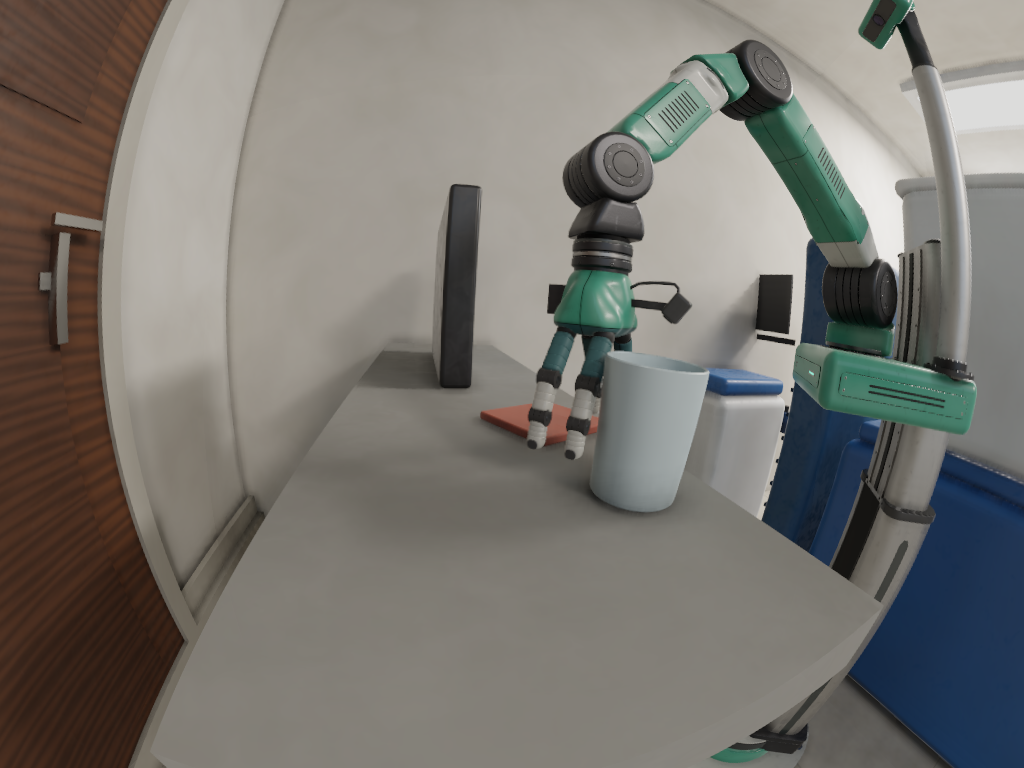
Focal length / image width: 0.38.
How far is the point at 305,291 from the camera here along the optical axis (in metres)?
1.309

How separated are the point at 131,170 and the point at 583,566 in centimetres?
111.1

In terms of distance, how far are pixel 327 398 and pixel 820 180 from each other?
62.11 inches

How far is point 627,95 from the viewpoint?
1407mm

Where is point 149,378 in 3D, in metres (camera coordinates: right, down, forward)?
(-1.009, -0.015, 0.766)

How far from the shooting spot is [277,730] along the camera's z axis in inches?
3.64

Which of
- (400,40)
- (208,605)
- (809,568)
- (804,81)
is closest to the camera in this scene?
(809,568)

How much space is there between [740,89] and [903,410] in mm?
455

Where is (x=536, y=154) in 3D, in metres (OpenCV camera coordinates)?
(0.098, -0.920, 1.392)

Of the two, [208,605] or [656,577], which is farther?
[208,605]

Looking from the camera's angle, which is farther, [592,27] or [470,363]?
[592,27]

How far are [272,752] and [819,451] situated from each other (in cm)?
145.3

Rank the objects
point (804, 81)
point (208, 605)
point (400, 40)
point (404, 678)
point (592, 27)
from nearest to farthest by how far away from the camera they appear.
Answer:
point (404, 678) → point (208, 605) → point (400, 40) → point (592, 27) → point (804, 81)

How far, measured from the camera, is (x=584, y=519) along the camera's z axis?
0.293 m

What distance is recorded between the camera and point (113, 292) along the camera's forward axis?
52.3cm

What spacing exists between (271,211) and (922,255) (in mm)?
1851

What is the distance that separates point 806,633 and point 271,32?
7.295 feet

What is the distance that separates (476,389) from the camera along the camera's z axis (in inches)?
28.76

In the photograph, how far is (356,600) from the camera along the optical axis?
18.4 cm

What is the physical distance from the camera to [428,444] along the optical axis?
435 millimetres

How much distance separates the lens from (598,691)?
0.135 meters

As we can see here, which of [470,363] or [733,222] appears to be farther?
[733,222]

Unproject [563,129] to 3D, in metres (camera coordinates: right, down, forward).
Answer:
(0.214, -1.057, 1.390)
